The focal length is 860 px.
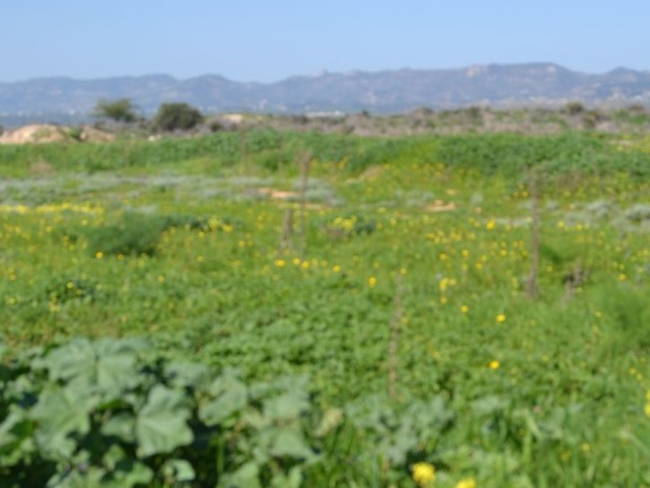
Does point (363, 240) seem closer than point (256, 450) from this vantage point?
No

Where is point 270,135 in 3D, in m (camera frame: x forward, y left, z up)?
(25.85, 1.64, 3.26)

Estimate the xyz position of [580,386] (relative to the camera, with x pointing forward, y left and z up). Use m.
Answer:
(6.07, -1.81, -1.01)

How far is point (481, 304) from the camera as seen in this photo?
824cm

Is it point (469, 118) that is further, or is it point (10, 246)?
point (469, 118)

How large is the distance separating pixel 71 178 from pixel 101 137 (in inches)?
674

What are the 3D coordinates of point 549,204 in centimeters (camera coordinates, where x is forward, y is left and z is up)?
(1634, -427, 76)

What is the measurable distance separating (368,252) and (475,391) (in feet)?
17.3

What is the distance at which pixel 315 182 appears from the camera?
2021cm

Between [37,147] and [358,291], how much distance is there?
70.9 feet

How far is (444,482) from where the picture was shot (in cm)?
290

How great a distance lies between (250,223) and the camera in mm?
13807

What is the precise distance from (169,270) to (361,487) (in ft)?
22.7

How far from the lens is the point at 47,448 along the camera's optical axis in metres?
2.77

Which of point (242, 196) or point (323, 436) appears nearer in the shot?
point (323, 436)

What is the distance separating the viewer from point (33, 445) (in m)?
2.91

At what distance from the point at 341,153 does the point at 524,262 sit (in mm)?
12751

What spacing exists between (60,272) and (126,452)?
7.06 m

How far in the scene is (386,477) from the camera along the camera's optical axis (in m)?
3.18

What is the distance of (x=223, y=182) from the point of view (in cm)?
2073

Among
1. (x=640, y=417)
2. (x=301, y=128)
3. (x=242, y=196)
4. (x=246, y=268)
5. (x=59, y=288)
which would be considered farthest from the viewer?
(x=301, y=128)

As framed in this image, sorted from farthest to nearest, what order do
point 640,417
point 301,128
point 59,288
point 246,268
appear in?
point 301,128 > point 246,268 > point 59,288 > point 640,417

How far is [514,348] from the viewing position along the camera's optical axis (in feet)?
23.0
